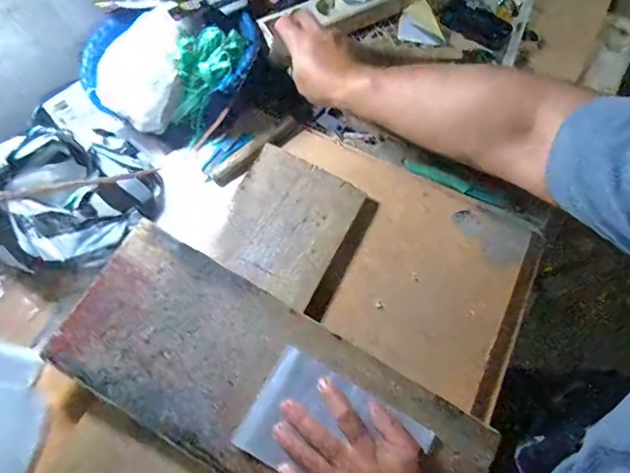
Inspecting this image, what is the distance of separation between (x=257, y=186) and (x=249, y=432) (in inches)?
11.74

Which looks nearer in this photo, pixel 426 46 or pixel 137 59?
pixel 137 59

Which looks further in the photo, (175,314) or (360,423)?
(175,314)

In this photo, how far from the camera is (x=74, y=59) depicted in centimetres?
61.6

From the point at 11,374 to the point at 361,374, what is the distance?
406 mm

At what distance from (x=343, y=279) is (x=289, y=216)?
109 mm

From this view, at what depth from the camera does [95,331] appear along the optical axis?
50.5 centimetres

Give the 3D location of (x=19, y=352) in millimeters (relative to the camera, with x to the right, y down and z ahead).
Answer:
(-349, 137, 566)

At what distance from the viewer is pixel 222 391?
490 mm

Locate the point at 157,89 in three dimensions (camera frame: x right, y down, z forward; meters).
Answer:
(-0.204, -0.193, 0.573)

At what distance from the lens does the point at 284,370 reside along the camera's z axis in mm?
491

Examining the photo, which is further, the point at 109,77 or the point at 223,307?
the point at 109,77

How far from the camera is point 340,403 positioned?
1.512 ft

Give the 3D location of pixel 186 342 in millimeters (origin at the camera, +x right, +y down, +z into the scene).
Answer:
(-139, 115, 500)

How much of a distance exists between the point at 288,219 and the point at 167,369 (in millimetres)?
221

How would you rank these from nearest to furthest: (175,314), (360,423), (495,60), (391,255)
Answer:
(360,423) → (175,314) → (391,255) → (495,60)

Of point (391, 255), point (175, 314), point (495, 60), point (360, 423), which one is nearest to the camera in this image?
point (360, 423)

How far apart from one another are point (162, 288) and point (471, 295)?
1.240 ft

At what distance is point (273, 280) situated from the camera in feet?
1.796

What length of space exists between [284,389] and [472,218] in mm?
329

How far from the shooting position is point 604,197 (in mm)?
257

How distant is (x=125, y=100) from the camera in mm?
576

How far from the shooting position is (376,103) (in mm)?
420
